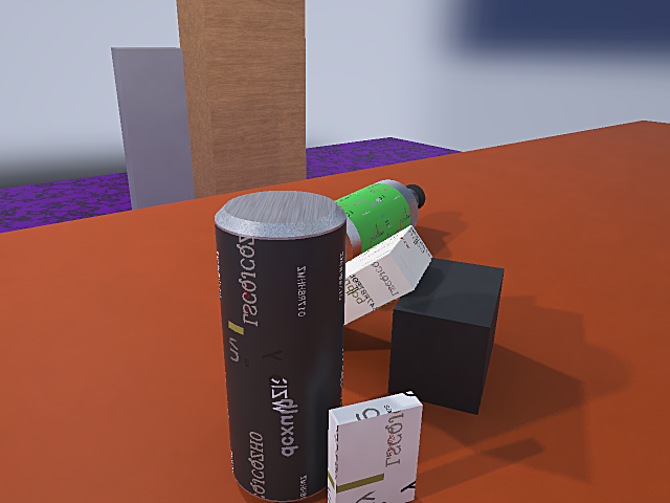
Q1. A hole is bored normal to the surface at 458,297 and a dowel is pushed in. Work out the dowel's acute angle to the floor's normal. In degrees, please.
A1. 0

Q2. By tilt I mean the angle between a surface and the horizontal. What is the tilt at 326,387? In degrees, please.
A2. 90

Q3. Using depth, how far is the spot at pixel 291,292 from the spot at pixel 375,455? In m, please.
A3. 0.082

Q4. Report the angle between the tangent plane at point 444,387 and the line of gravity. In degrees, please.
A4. 0

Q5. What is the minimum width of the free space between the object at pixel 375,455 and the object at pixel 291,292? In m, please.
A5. 0.006

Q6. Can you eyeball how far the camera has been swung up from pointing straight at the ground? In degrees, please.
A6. 68

